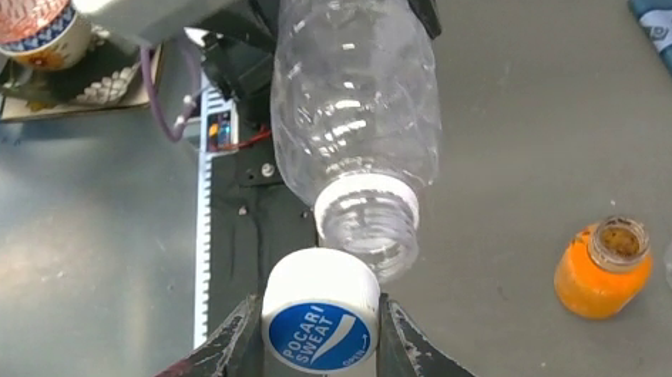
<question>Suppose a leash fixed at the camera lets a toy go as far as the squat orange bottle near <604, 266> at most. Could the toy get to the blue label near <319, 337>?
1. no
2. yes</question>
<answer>2</answer>
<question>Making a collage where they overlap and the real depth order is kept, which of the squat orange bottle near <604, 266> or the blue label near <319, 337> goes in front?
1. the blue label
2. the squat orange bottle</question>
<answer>1</answer>
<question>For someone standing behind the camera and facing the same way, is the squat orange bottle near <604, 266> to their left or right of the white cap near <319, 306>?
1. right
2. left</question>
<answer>1</answer>
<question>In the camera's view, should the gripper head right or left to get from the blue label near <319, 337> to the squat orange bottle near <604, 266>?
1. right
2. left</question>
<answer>1</answer>
